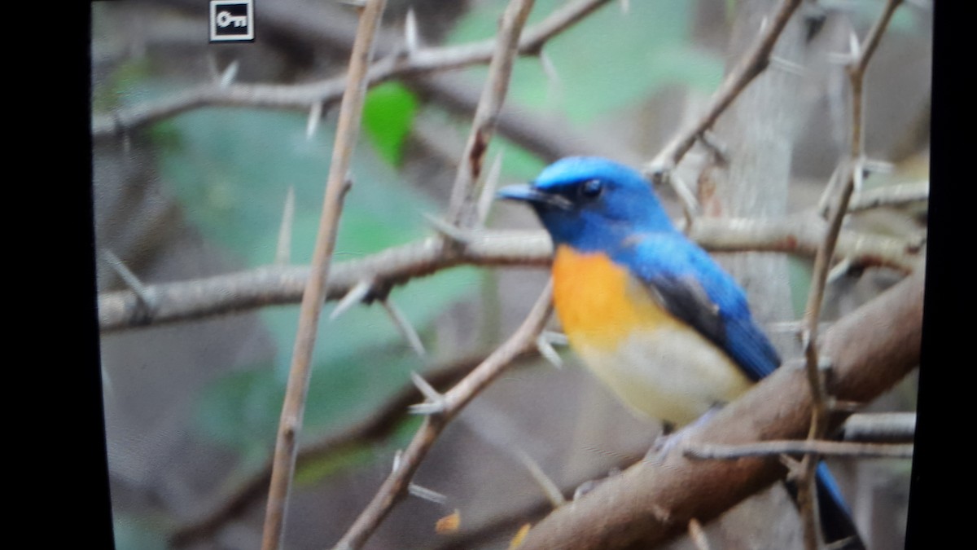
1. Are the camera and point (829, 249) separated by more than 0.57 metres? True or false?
False
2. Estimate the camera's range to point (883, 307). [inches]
12.8 inches
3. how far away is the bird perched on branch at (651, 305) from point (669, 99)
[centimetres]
5.4 centimetres
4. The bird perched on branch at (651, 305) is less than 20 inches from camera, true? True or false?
True
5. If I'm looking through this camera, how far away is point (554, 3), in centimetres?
33.1 centimetres
